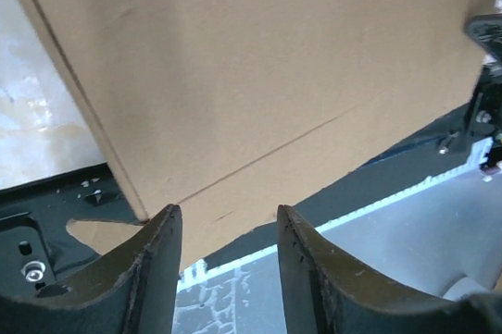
Operator: So is the cardboard at 257,55 left of the fingers, or right of them? Answer in JSON.
Robot: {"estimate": "right"}
Operator: How far must the jaws travel forward to reach the level of the cardboard at 257,55? I need it in centimetres. A rough figure will do. Answer in JSON.
Robot: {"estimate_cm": 8}
